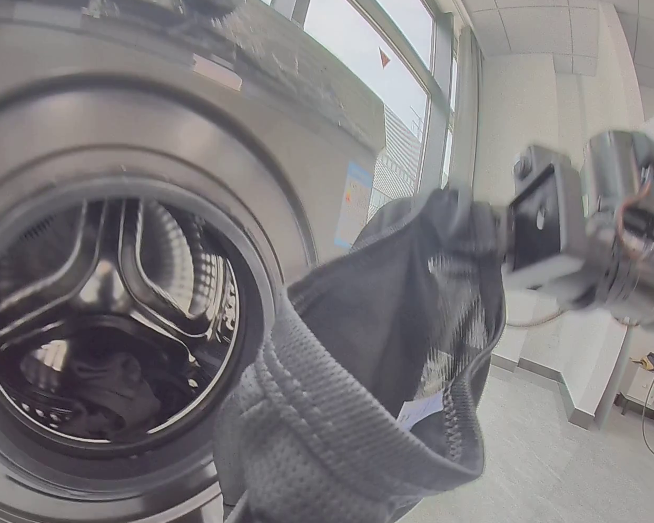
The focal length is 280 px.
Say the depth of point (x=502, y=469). 30.5 inches.
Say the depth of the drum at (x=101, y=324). 14.3 inches.
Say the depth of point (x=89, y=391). 9.3 inches.
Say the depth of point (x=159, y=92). 7.1 inches.
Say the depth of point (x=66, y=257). 12.8 inches.
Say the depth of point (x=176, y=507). 8.8 inches.
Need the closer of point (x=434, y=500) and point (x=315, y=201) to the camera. Point (x=315, y=201).
